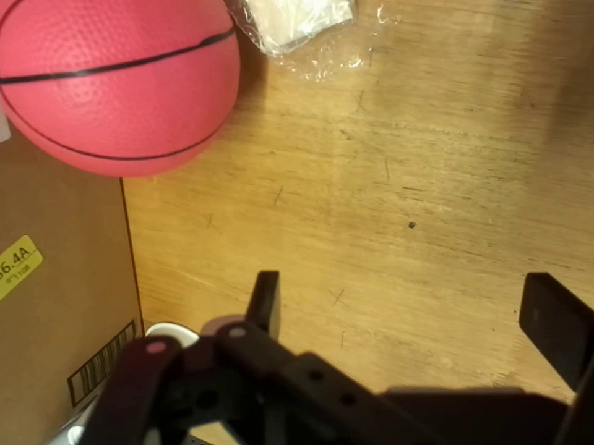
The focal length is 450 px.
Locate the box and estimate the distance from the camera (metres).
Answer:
(61,204), 0.312 metres

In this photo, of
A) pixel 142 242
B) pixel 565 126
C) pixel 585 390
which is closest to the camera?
pixel 585 390

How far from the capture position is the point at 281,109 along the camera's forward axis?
27.9 cm

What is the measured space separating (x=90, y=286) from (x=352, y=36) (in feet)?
0.88

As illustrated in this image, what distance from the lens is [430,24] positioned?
0.22m

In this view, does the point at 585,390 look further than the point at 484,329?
No

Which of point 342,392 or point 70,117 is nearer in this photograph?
point 342,392

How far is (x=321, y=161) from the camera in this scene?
28.3cm

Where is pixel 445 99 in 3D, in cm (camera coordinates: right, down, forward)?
(7.8, -6.5, 23.7)

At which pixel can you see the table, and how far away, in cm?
(413, 155), 25.7 cm

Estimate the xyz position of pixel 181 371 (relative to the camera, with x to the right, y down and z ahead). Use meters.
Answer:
(-0.027, 0.035, 0.109)

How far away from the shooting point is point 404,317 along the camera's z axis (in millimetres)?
311

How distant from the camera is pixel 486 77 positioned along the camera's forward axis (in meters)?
0.22

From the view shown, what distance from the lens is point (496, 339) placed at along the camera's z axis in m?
0.29

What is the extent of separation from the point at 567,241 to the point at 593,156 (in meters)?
0.05

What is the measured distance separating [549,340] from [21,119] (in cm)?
23.1

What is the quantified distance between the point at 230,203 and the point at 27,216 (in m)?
0.13

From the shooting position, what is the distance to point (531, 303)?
0.15 meters

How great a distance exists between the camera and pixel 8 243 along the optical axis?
0.28m
